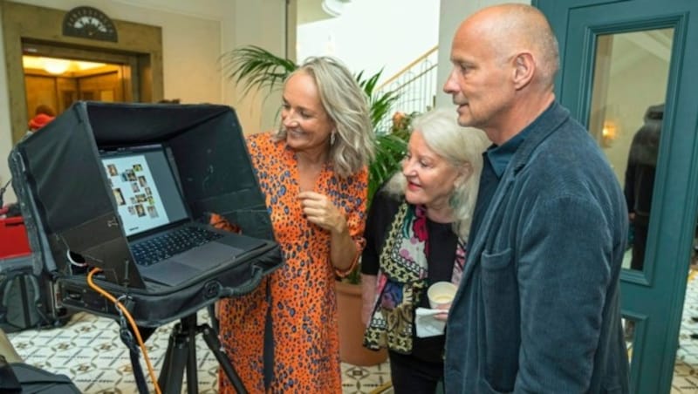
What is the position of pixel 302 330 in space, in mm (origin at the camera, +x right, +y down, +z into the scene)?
(-123, 352, 1224)

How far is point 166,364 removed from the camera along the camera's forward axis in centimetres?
103

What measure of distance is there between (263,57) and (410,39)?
6095 mm

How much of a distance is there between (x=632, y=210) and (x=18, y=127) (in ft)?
13.3

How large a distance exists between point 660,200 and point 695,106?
0.98 feet

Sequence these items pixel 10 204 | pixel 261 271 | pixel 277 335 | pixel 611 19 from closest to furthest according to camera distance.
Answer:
1. pixel 261 271
2. pixel 277 335
3. pixel 611 19
4. pixel 10 204

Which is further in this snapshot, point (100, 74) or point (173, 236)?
point (100, 74)

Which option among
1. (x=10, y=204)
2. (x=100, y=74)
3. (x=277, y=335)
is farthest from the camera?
(x=100, y=74)

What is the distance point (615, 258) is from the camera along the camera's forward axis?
0.74m

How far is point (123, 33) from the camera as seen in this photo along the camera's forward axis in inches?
156

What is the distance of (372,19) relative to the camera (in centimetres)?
825

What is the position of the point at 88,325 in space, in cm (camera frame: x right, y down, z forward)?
(-163, 81, 291)

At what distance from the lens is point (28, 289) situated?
2.74 m

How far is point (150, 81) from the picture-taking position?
13.8 ft

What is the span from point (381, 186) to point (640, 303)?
0.98 metres

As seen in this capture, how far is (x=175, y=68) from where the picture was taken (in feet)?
14.4

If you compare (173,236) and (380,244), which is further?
(380,244)

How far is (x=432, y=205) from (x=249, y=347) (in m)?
0.62

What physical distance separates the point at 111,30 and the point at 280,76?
2447 millimetres

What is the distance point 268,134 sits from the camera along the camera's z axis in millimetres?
1279

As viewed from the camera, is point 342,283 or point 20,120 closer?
point 342,283

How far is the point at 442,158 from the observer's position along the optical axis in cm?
118

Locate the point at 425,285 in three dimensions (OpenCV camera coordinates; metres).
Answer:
(0.20, 0.23, 1.23)
